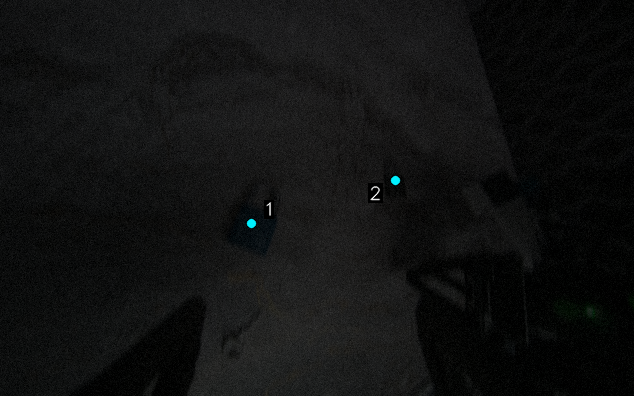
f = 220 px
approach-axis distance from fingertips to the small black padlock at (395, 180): 217 millimeters
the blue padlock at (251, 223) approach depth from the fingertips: 102 millimeters
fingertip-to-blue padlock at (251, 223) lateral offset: left: 51 millimeters
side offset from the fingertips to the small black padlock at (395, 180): right: 121 millimeters
